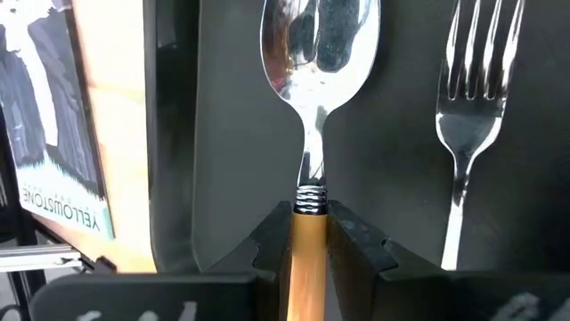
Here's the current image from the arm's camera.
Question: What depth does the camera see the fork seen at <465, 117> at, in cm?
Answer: Roughly 10.8 cm

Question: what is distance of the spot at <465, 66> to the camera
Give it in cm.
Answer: Roughly 10.4 cm

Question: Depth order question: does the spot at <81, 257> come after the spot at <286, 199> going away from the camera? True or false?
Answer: True

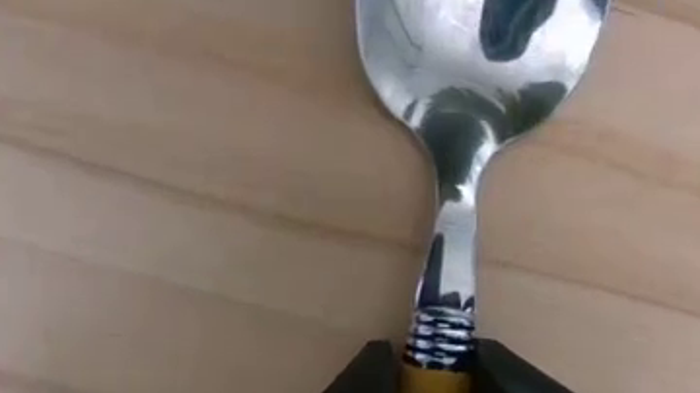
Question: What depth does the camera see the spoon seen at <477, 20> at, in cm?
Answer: Roughly 9.4 cm

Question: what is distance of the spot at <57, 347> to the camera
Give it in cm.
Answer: Roughly 10.5 cm

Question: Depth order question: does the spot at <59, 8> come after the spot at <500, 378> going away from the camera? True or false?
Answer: True

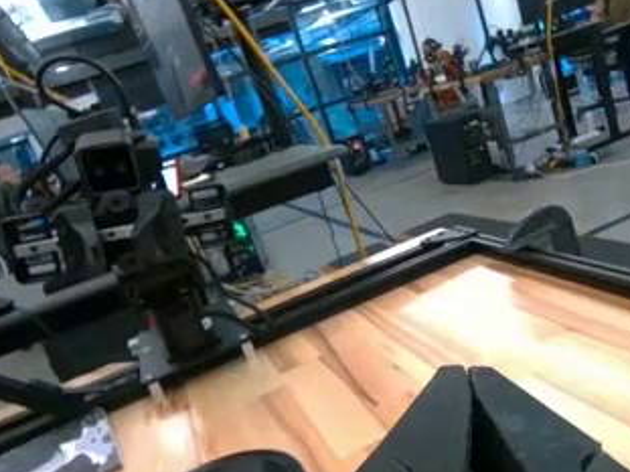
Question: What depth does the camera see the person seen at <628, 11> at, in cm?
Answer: Roughly 402.5 cm

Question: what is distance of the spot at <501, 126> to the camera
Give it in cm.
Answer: Roughly 474.9 cm

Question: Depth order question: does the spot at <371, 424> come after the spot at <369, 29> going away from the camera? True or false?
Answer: False

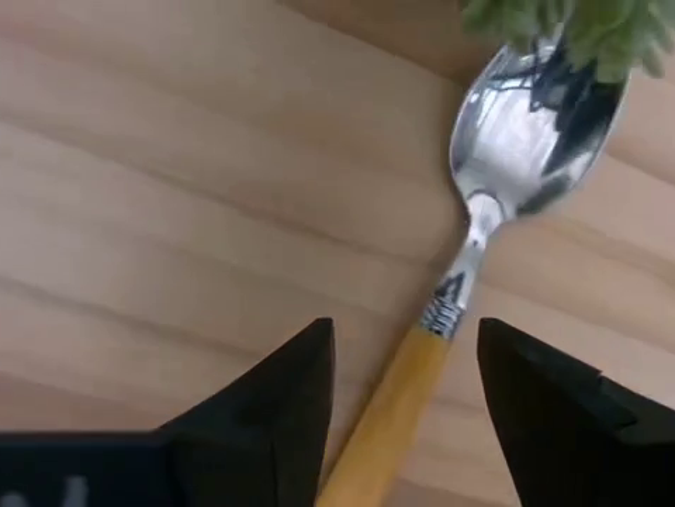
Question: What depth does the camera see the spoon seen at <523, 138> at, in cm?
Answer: Roughly 12.4 cm

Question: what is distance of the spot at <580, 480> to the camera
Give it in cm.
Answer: Roughly 6.4 cm

